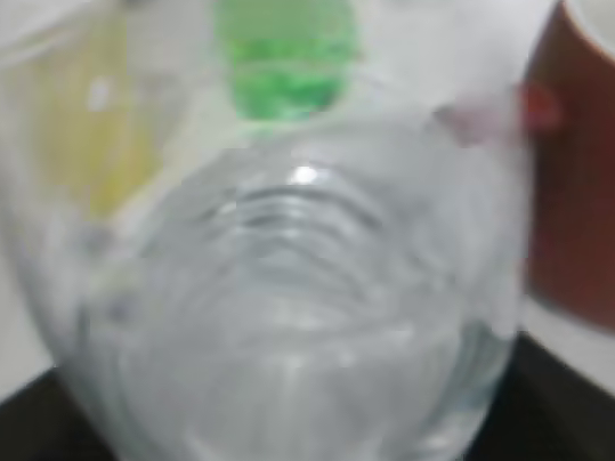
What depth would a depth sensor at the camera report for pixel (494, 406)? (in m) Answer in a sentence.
That's 0.086m.
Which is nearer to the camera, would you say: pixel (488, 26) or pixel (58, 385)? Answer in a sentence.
Pixel (58, 385) is closer.
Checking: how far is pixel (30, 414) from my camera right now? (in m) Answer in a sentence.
It's about 0.077m away.
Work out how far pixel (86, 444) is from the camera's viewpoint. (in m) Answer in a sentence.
Pixel (86, 444) sits about 0.074m away.
